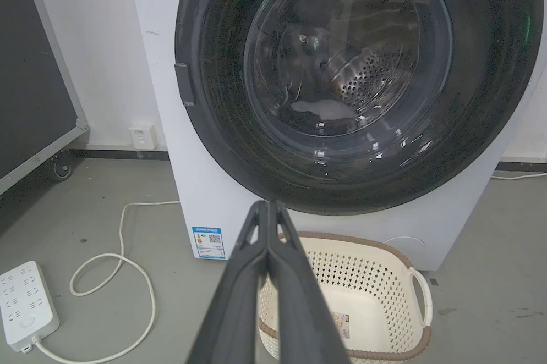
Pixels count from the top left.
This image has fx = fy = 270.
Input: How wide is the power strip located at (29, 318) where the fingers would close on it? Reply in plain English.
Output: That'd be about 10.9 cm.
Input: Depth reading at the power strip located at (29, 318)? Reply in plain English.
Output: That's 56.9 cm.
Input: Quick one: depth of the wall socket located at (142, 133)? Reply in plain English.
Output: Roughly 111.2 cm from the viewpoint.
